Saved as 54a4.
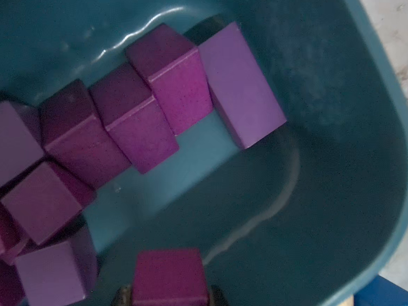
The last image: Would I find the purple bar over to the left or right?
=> Left
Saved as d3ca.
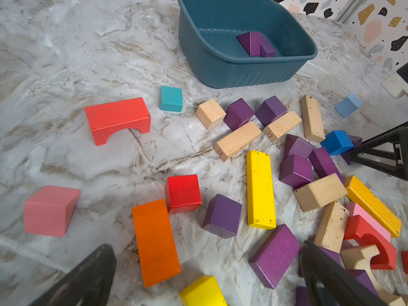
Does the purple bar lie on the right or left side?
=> Right
